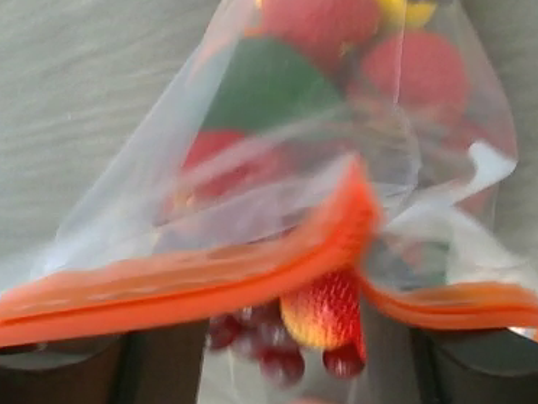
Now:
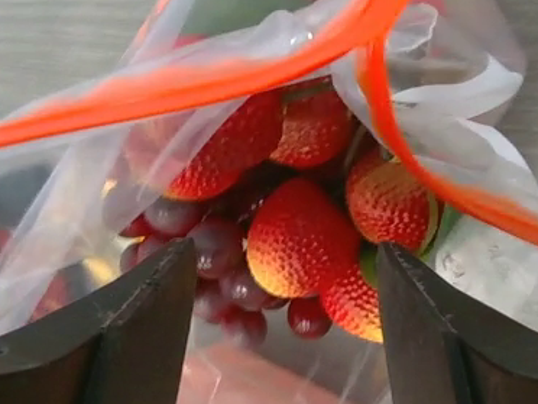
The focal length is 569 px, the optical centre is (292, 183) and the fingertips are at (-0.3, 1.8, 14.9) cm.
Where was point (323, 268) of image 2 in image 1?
[354, 315]
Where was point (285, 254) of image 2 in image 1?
[317, 304]
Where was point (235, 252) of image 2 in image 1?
[272, 308]
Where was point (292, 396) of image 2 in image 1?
out of view
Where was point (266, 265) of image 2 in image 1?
[302, 318]
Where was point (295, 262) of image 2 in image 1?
[328, 312]
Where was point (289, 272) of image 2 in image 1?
[324, 323]
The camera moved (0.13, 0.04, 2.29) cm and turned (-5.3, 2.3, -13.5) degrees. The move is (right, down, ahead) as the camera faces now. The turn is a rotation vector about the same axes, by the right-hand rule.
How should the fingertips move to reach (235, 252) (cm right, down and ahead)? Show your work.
In image 1: (272, 308)
Lens distortion: small
Without the rotation = (272, 308) rotated by (5.3, -2.3, 13.5) degrees = (228, 244)
Shift in y = 244 - 252 = -8 px, too small to triangulate
Depth by eye ~ 19.4 cm
Right of the camera = (x - centre x) * depth / focal length = (235 - 292) * 19.4 / 569 = -1.9 cm
Down from the camera = (y - centre y) * depth / focal length = (252 - 183) * 19.4 / 569 = 2.4 cm
Offset = (right, down, depth) - fingertips = (-1.9, 2.4, 19.4) - (-0.3, 1.8, 14.9) = (-1.6, 0.6, 4.5) cm
If I closed now, would that point be between the fingertips? no
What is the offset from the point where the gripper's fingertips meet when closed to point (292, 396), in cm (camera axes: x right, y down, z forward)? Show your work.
In image 1: out of view, so can't triangulate
Depth by eye ~ 29.0 cm
Right of the camera = (x - centre x) * depth / focal length = (292 - 292) * 29.0 / 569 = 0.0 cm
Down from the camera = (y - centre y) * depth / focal length = (396 - 183) * 29.0 / 569 = 10.9 cm
Offset = (right, down, depth) - fingertips = (0.0, 10.9, 29.0) - (-0.3, 1.8, 14.9) = (0.3, 9.1, 14.1) cm
If I closed now, would that point be between the fingertips? no
